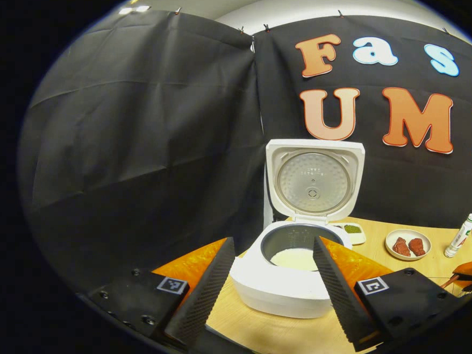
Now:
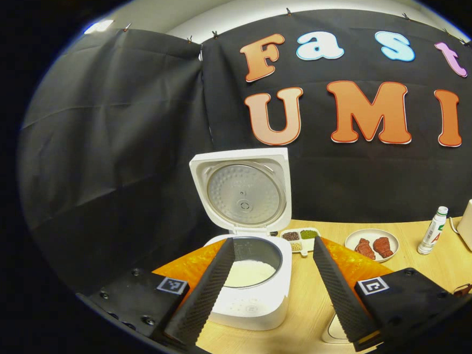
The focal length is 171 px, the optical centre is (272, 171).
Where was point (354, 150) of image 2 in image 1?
[402, 154]
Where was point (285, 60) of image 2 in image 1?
[341, 61]
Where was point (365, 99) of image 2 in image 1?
[417, 107]
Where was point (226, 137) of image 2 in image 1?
[278, 128]
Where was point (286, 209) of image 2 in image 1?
[351, 200]
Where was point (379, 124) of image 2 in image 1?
[426, 132]
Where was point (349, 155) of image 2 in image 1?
[396, 158]
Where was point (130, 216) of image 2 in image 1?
[175, 196]
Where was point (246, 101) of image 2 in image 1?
[301, 95]
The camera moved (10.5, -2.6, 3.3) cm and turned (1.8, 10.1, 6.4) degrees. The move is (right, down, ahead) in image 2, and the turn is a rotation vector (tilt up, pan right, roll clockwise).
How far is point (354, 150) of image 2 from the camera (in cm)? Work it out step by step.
In image 1: (402, 154)
Lens distortion: too large to triangulate
Estimated depth ≈ 64.6 cm
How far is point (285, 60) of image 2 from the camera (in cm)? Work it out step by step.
In image 1: (341, 61)
Lens distortion: too large to triangulate
Estimated depth ≈ 67.0 cm
